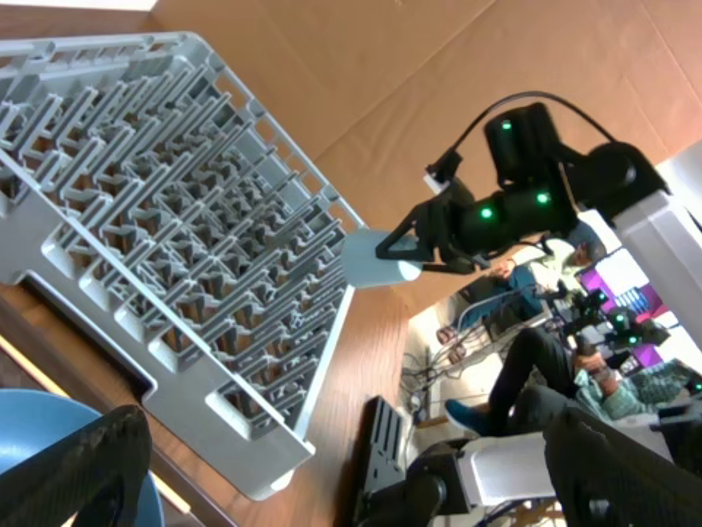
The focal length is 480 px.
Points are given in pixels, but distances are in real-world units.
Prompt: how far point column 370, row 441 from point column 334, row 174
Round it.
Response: 53 centimeters

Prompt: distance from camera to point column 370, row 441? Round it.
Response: 66 centimeters

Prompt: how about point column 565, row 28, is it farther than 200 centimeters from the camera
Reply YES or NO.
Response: NO

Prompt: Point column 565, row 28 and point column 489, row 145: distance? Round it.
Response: 44 centimeters

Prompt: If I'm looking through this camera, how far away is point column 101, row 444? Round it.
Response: 8 centimeters

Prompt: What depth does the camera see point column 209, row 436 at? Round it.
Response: 45 centimeters

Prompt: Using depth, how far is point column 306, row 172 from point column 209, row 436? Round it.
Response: 50 centimeters

